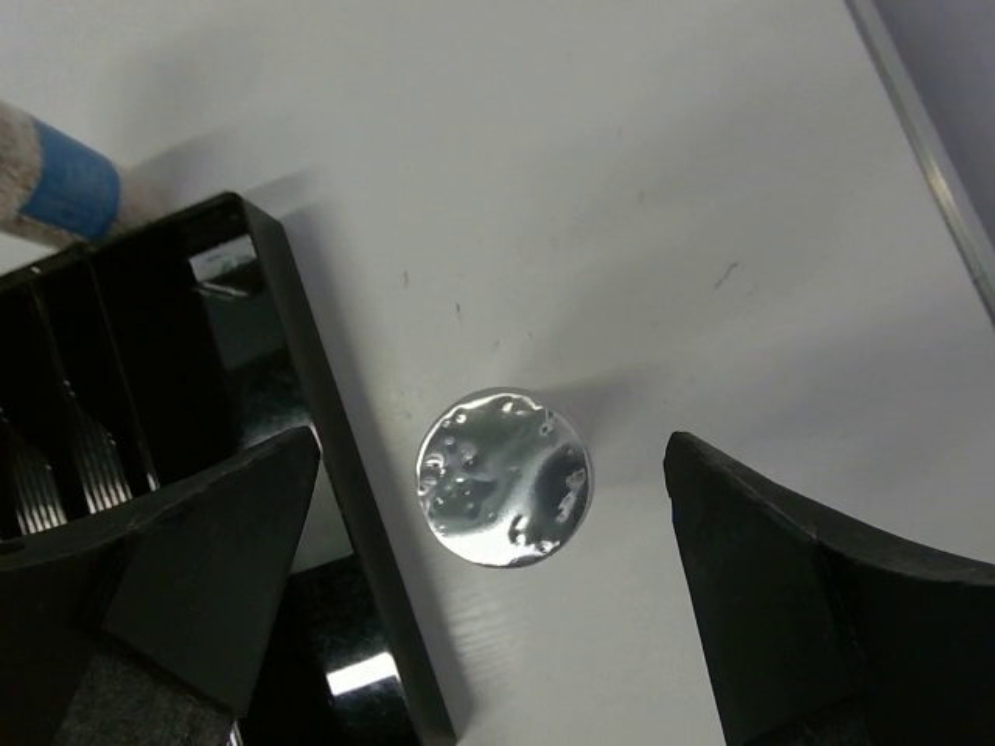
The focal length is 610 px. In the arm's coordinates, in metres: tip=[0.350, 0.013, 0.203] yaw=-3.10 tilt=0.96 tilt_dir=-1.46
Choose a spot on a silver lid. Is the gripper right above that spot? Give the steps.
Silver lid: at (502, 459)
Spot straight below the gripper: (511, 439)
Gap right in the picture ~ -0.003 m
Gap up in the picture ~ -0.006 m
Picture right, in the arm's axes = (cos(yaw), sin(yaw)) = (cos(-3.10), sin(-3.10)) = (-0.999, -0.042)
Picture up, in the arm's axes = (-sin(yaw), cos(yaw)) = (0.042, -0.999)
Move = gap right * picture right + gap up * picture up = -0.003 * (-0.999, -0.042) + (-0.006) * (0.042, -0.999) = (0.003, 0.006) m
Target = tip + move = (0.350, 0.013) + (0.003, 0.006) = (0.353, 0.019) m
Length of the move = sqrt(0.003**2 + 0.006**2) = 0.007 m
Lined up (within 0.02 m)? 0.007 < 0.02, so yes
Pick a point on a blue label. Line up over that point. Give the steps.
Blue label: at (73, 198)
Spot straight below the gripper: (511, 439)
Gap right in the picture ~ -0.226 m
Gap up in the picture ~ 0.116 m
Picture right, in the arm's axes = (cos(yaw), sin(yaw)) = (cos(-3.10), sin(-3.10)) = (-0.999, -0.042)
Picture up, in the arm's axes = (-sin(yaw), cos(yaw)) = (0.042, -0.999)
Move = gap right * picture right + gap up * picture up = -0.226 * (-0.999, -0.042) + 0.116 * (0.042, -0.999) = (0.231, -0.106) m
Target = tip + move = (0.350, 0.013) + (0.231, -0.106) = (0.581, -0.093) m
Length of the move = sqrt(0.231**2 + (-0.106)**2) = 0.254 m
Lined up already (within 0.02 m)? 0.254 >= 0.02, so no
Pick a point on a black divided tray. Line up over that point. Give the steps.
Black divided tray: at (160, 345)
Spot straight below the gripper: (511, 439)
Gap right in the picture ~ -0.218 m
Gap up in the picture ~ 0.049 m
Picture right, in the arm's axes = (cos(yaw), sin(yaw)) = (cos(-3.10), sin(-3.10)) = (-0.999, -0.042)
Picture up, in the arm's axes = (-sin(yaw), cos(yaw)) = (0.042, -0.999)
Move = gap right * picture right + gap up * picture up = -0.218 * (-0.999, -0.042) + 0.049 * (0.042, -0.999) = (0.220, -0.040) m
Target = tip + move = (0.350, 0.013) + (0.220, -0.040) = (0.570, -0.027) m
Length of the move = sqrt(0.220**2 + (-0.040)**2) = 0.224 m
Lined up already (within 0.02 m)? 0.224 >= 0.02, so no
